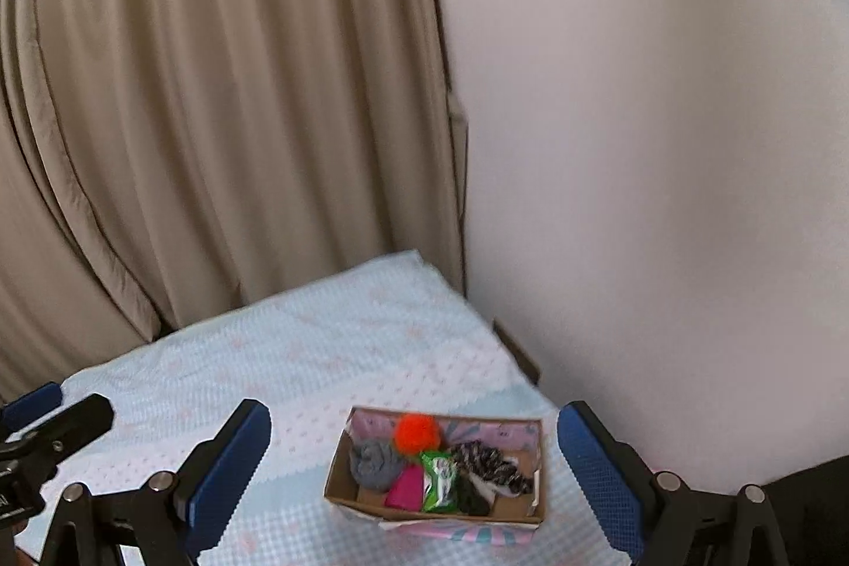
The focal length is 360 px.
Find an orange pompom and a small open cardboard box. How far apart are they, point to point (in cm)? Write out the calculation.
Orange pompom: at (418, 433), depth: about 51.3 cm
Small open cardboard box: at (539, 480), depth: about 44.6 cm
Difference across the image: about 18.4 cm
Depth difference = 51.3 - 44.6 = 6.7 cm
Straight-line distance = sqrt(difference across the image^2 + depth difference^2) = sqrt(18.4^2 + 6.7^2) = 19.6 cm
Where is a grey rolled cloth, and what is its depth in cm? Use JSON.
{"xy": [373, 462], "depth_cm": 51.4}
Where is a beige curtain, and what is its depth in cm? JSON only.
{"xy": [176, 110], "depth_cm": 68.9}
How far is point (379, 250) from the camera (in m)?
1.132
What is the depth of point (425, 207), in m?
1.104
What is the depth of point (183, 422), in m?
0.684
